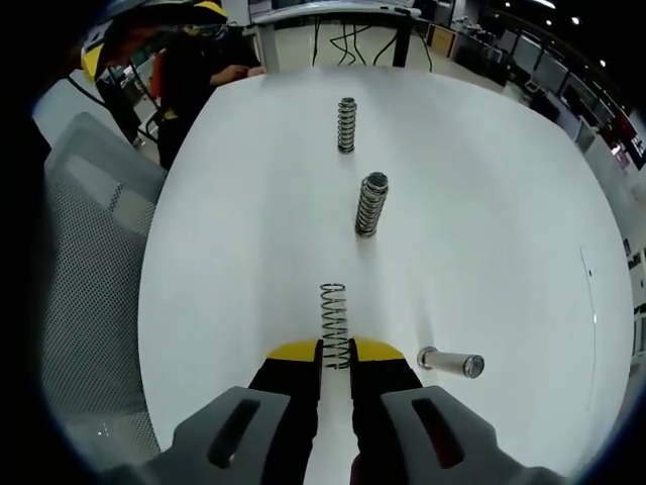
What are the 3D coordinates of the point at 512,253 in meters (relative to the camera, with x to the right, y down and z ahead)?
(0.175, 0.006, 0.152)

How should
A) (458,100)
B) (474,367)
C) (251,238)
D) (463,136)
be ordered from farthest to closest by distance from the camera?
(458,100) → (463,136) → (251,238) → (474,367)

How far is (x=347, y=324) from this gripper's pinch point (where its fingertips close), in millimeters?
15

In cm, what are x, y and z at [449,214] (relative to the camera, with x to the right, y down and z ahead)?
(10.5, -2.9, 16.8)

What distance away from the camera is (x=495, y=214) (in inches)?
6.66

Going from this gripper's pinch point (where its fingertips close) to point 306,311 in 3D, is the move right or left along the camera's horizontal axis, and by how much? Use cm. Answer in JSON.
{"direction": "left", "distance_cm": 2.1}

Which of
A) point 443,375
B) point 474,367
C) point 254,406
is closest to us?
point 254,406

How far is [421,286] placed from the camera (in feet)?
0.473

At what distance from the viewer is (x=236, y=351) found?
0.127 meters

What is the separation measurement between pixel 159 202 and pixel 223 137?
0.111m

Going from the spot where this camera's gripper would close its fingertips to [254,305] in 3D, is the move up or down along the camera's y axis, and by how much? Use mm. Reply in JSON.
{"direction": "up", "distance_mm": 20}

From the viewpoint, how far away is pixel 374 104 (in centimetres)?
23.9

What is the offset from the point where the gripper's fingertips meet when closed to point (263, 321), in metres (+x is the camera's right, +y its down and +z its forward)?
(-0.050, -0.010, 0.010)

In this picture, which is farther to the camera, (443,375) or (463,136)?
(463,136)

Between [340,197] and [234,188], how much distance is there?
3.96 inches

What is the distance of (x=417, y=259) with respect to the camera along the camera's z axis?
15.2 cm

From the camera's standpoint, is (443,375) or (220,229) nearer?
(443,375)

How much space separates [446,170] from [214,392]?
0.288 m

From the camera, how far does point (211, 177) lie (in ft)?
0.625

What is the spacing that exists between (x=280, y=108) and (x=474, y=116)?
31.1 cm

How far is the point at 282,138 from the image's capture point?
20.9cm

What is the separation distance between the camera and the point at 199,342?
0.419ft

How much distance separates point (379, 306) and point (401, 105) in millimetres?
268

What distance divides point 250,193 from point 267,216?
1.30 inches

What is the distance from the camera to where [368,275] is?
0.148m

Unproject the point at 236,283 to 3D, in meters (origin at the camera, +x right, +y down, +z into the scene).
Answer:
(-0.070, 0.027, 0.147)

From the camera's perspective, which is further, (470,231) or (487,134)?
(487,134)
